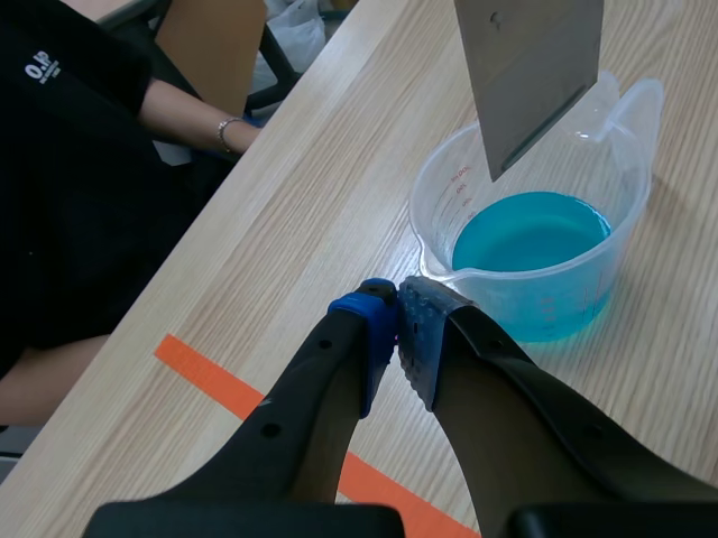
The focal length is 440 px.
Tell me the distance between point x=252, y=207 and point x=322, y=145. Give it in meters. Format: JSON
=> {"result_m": 0.083}
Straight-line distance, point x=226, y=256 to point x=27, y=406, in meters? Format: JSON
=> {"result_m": 0.297}
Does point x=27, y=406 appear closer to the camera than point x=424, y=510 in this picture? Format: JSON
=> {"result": false}
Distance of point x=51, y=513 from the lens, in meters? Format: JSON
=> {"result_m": 0.308}
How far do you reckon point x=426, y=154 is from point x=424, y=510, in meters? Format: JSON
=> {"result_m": 0.241}
